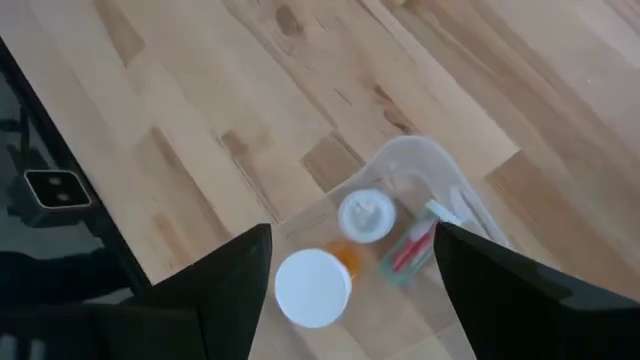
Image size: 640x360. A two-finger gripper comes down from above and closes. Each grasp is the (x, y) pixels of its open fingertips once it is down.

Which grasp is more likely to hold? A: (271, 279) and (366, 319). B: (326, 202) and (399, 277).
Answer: A

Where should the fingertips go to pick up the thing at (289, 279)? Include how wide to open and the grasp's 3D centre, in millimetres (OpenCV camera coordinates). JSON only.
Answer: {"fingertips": [[291, 237], [359, 314]], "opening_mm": 65, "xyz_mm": [-2, 61, 207]}

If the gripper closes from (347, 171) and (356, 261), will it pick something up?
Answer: No

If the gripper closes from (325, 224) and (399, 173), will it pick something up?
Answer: No

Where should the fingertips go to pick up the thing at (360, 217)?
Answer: [[316, 197], [428, 230]]

